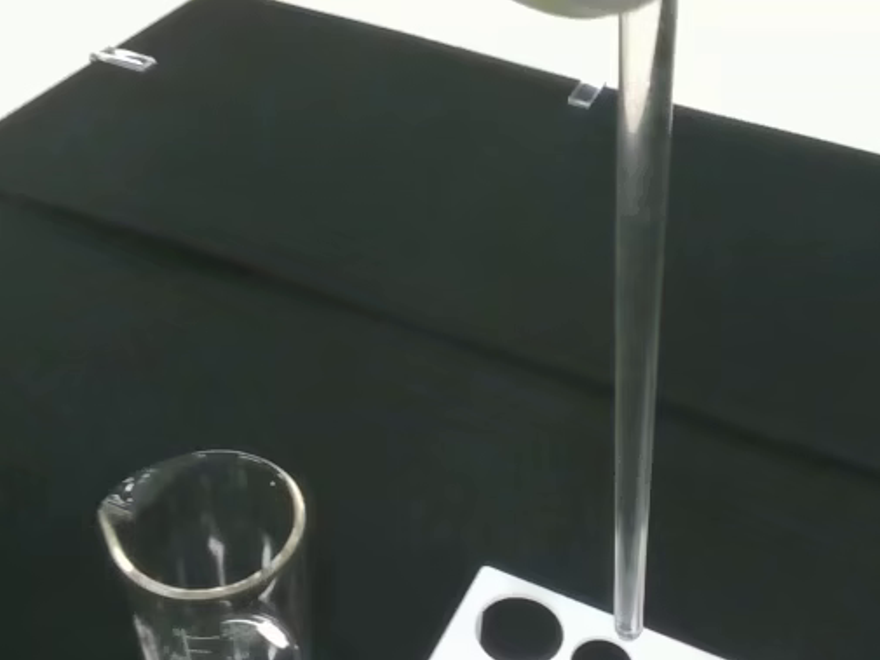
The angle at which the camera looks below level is 40°.
